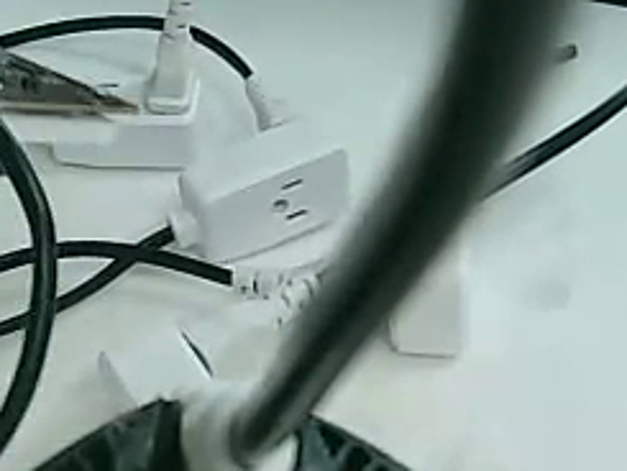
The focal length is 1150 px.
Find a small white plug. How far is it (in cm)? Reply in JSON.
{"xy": [172, 65], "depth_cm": 36.2}
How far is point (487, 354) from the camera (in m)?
0.315
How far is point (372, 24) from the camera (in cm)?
44.8
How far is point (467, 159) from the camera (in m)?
0.072
